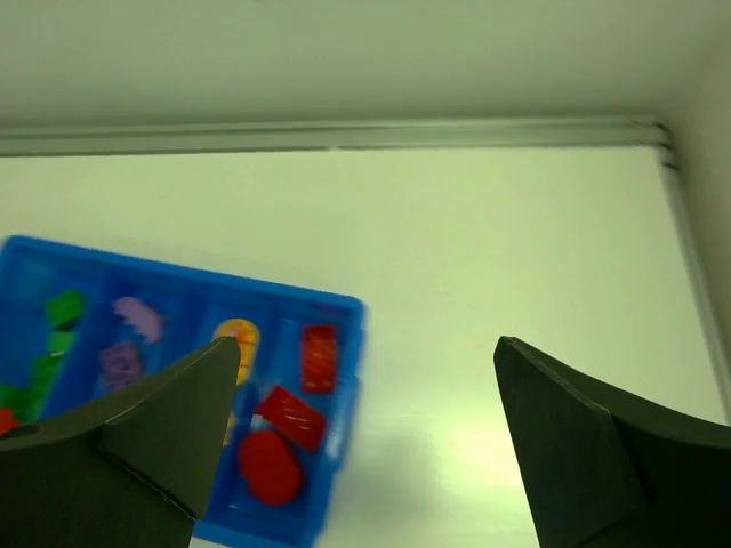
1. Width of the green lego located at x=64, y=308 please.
3.9cm
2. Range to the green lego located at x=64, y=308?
44.4cm
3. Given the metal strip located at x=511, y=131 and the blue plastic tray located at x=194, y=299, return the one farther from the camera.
the metal strip
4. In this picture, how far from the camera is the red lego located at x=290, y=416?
39.6cm
